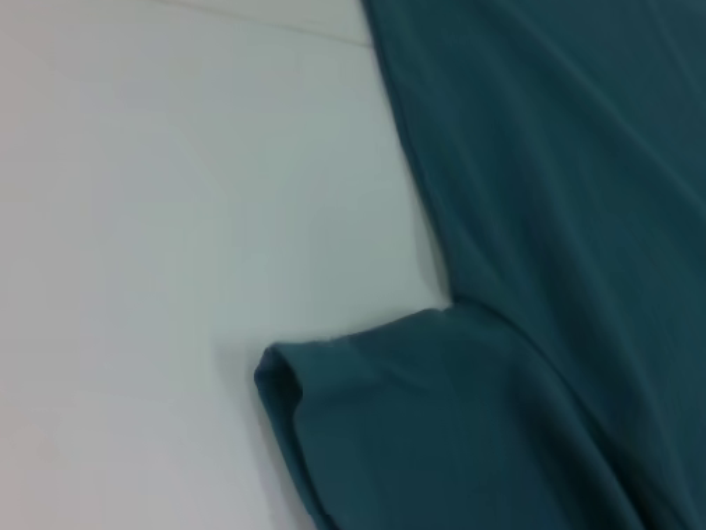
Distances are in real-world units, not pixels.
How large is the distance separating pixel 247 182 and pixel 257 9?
9.6 cm

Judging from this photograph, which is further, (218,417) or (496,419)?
(496,419)

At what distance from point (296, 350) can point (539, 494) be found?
0.257ft

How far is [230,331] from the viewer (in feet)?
0.769

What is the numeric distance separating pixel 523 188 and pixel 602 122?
0.073 m

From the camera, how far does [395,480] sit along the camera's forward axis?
8.79 inches

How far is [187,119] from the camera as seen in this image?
281 millimetres

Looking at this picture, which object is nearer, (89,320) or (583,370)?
(89,320)

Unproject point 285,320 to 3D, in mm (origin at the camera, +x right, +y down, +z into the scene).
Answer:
(-19, 16, 244)

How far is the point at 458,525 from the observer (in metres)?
0.222

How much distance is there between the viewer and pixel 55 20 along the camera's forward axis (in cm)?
28.8

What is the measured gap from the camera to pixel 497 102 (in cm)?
34.9

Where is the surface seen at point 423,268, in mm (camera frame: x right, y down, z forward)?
(23, 1, 279)

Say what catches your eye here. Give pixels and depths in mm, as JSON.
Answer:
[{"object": "sleeve cuff", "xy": [304, 388], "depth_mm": 228}]

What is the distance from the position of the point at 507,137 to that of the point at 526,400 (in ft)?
0.395

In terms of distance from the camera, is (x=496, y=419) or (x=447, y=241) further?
(x=447, y=241)

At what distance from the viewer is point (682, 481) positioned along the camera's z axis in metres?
0.248

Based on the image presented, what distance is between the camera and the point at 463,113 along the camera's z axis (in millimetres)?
337
